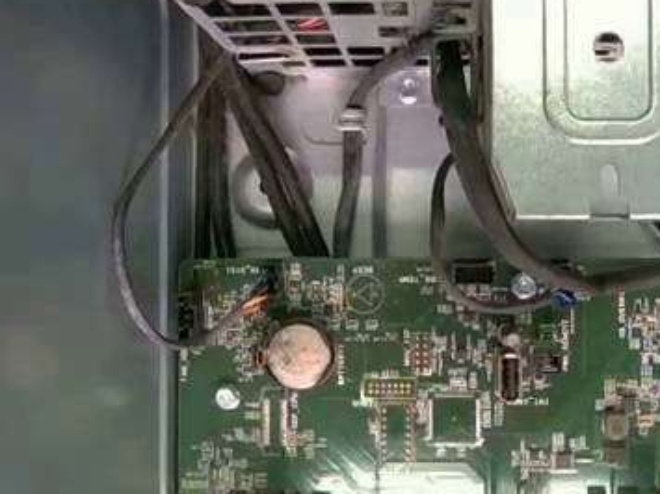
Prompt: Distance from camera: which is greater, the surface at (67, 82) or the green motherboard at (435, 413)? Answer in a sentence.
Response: The green motherboard at (435, 413) is the more distant one.

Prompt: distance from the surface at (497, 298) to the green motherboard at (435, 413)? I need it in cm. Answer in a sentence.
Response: I'd say 4.1 centimetres.

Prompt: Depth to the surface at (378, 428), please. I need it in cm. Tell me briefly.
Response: Maybe 23.3 centimetres.

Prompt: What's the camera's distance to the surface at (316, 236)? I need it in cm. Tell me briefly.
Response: Estimated at 24.7 centimetres.

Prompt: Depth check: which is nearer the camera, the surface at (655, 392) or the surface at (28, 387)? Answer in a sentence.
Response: Pretty sure it's the surface at (28, 387).

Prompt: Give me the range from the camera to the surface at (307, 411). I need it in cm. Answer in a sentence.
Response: The depth is 23.6 centimetres.

